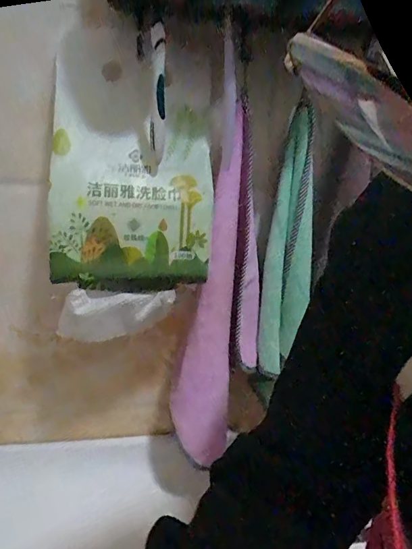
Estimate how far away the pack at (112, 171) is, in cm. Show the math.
Edge pixels: (116, 26), (116, 338)
Physical size ~ 31.4 cm
Apparent size = 338 - 26 = 312 px
Focal length ~ 420 px
Distance = focal length * physical size / apparent size = 420 * 31.4 / 312 = 42.3 cm
